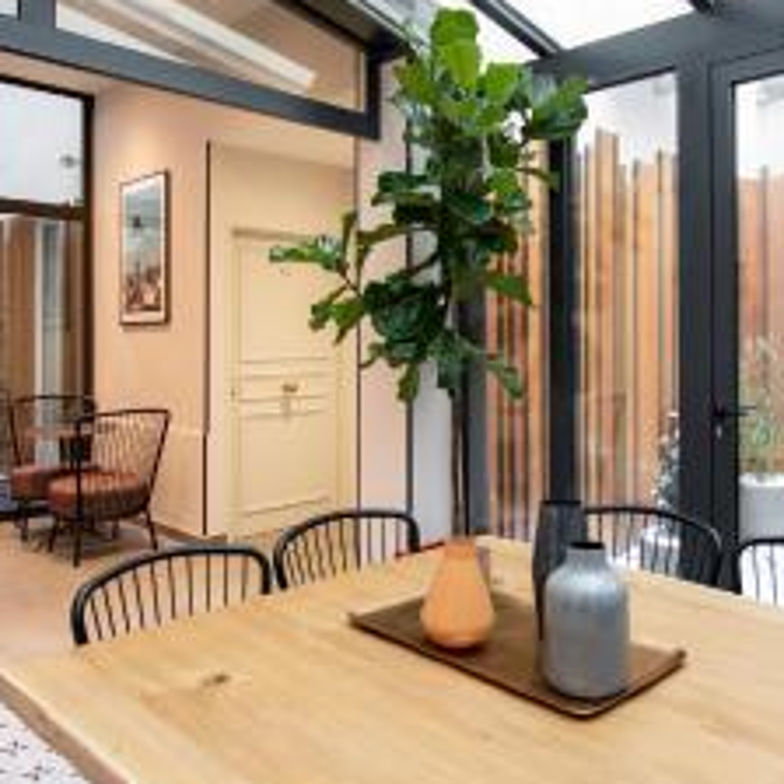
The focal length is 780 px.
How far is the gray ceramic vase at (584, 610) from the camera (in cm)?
131.2
